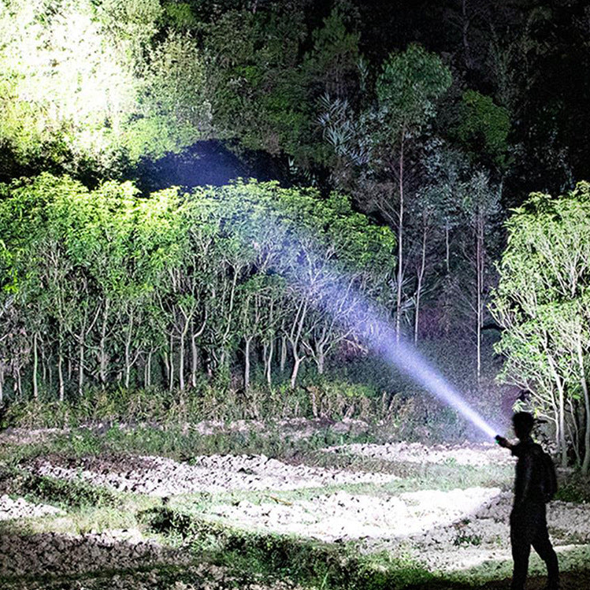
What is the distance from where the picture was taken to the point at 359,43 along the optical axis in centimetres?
7252

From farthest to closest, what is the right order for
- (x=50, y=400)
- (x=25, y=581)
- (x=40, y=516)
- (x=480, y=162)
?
1. (x=480, y=162)
2. (x=50, y=400)
3. (x=40, y=516)
4. (x=25, y=581)

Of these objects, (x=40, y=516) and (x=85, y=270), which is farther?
(x=85, y=270)

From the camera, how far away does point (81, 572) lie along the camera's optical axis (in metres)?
17.0

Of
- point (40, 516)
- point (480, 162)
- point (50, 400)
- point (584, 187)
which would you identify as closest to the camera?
point (40, 516)

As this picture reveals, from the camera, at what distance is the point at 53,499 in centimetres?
2449

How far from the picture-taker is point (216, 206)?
40.5 metres

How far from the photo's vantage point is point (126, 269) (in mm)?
39462

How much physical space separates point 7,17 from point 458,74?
2767 centimetres

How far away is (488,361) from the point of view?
159 ft

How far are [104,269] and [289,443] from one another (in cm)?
710

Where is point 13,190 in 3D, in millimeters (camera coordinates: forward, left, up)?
(37178, 6050, 2254)

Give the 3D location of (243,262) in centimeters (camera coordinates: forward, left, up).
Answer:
(4190, 124, 78)

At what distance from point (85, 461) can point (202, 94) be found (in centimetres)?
3202

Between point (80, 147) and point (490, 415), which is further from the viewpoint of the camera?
point (80, 147)

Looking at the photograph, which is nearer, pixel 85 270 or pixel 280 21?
pixel 85 270

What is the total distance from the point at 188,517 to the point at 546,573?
594 cm

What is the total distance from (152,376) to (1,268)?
8789mm

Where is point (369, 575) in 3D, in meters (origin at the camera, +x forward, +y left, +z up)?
(17.06, -0.73, -2.77)

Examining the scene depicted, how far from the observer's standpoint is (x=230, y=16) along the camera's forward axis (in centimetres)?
6457

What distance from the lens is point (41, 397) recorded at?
1566 inches

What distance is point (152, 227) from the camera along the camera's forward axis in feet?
126

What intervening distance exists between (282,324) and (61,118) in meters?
12.7
